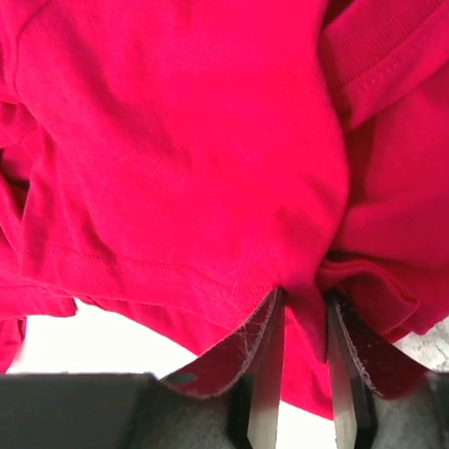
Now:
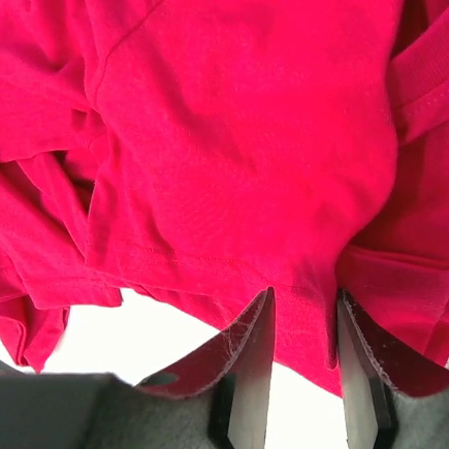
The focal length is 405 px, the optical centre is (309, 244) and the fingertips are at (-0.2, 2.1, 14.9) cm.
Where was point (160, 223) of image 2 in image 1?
[98, 226]
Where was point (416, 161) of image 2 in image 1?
[365, 149]
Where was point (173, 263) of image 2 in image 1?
[116, 270]
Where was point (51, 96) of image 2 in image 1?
out of view
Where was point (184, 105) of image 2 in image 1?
[108, 92]
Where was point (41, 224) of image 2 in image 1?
out of view
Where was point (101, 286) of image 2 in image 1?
[52, 295]
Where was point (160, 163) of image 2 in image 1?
[88, 159]
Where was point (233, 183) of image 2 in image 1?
[170, 180]
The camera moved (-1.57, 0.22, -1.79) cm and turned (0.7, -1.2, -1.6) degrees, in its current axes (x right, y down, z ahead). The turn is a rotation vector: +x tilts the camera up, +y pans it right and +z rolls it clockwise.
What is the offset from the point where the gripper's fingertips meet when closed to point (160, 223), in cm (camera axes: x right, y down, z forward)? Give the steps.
Match in image 1: (98, 226)
Lens distortion: small
Without the rotation = (98, 226) rotated by (-0.7, 1.2, 1.6) degrees = (109, 225)
Parallax in x = 109 − 160 = -51 px
Pixels from centre = 109 − 309 = -200 px
Depth = (focal length × move right − pixels from centre × move ahead) / parallax = (405 × (-1.57) − (-200) × (-1.79)) / (-51) = (-635.85 − 358) / (-51) = -993.85 / (-51) = 19.5 cm
Right of the camera = (x − centre x) × depth / focal length = (160 − 309) × 19.5 / 405 = -7.2 cm
Down from the camera = (y − centre y) × depth / focal length = (223 − 244) × 19.5 / 405 = -1.0 cm
From the fingertips = (right, down, depth) − fingertips = (-7.2, -1.0, 19.5) − (-0.2, 2.1, 14.9) = (-7.0, -3.1, 4.6) cm
Is that point where the fingertips would close? no
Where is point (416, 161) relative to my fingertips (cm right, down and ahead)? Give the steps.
Match in image 1: (365, 149)
Lens distortion: small
Without the rotation = (365, 149) rotated by (-0.7, 1.2, 1.6) degrees = (376, 156)
Parallax in x = 376 − 416 = -40 px
Pixels from centre = 376 − 309 = 67 px
Depth = (focal length × move right − pixels from centre × move ahead) / parallax = (405 × (-1.57) − 67 × (-1.79)) / (-40) = (-635.85 − (-119.93)) / (-40) = -515.92 / (-40) = 12.9 cm
Right of the camera = (x − centre x) × depth / focal length = (416 − 309) × 12.9 / 405 = 3.4 cm
Down from the camera = (y − centre y) × depth / focal length = (161 − 244) × 12.9 / 405 = -2.6 cm
From the fingertips = (right, down, depth) − fingertips = (3.4, -2.6, 12.9) − (-0.2, 2.1, 14.9) = (3.6, -4.7, -2.0) cm
Is that point where the fingertips would close? no
